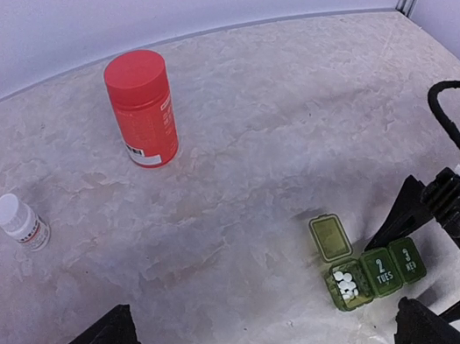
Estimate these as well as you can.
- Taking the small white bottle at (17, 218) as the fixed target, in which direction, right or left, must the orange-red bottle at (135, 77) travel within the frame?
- Left
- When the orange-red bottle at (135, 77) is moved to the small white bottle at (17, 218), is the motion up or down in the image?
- Down
